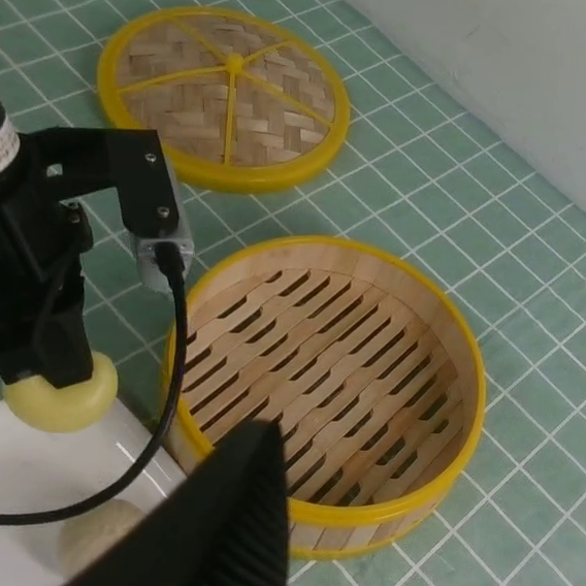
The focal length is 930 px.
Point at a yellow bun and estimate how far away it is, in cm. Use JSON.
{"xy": [51, 409], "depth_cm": 49.7}
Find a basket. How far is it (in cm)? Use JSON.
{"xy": [331, 344], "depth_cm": 69.8}
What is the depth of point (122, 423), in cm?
61.5
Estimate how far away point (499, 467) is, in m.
0.71
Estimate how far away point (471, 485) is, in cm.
69.5
